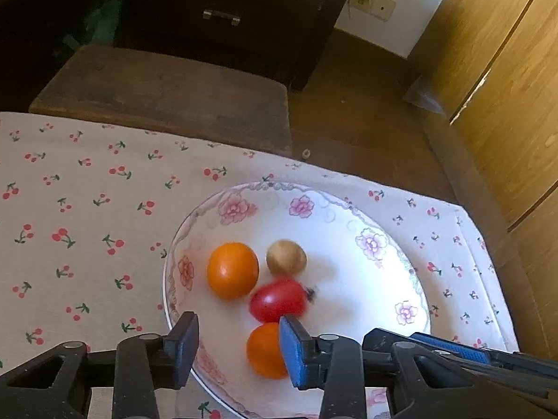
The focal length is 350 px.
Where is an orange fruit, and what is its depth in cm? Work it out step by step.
Position in the image: (232, 269)
Opposite edges: (232, 242), (232, 300)
Apparent size = 300 - 242 = 58 px
Real size ≈ 3.6 cm
Distance = focal length * real size / apparent size = 350 * 3.6 / 58 = 21.7 cm
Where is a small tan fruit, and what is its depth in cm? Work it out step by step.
Position in the image: (286, 257)
Opposite edges: (265, 258), (307, 259)
Apparent size = sqrt((307 - 265)^2 + (259 - 258)^2) = 42 px
Real size ≈ 2.9 cm
Distance = focal length * real size / apparent size = 350 * 2.9 / 42 = 24.2 cm
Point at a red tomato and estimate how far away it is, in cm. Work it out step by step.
Position in the image: (278, 299)
Opposite edges: (249, 309), (306, 291)
Apparent size = sqrt((306 - 249)^2 + (309 - 291)^2) = 60 px
Real size ≈ 3.6 cm
Distance = focal length * real size / apparent size = 350 * 3.6 / 60 = 21.0 cm
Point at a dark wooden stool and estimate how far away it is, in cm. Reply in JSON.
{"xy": [167, 97], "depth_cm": 34.5}
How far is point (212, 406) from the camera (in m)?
0.186
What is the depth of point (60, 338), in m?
0.182
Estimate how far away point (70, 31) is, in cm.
52.2
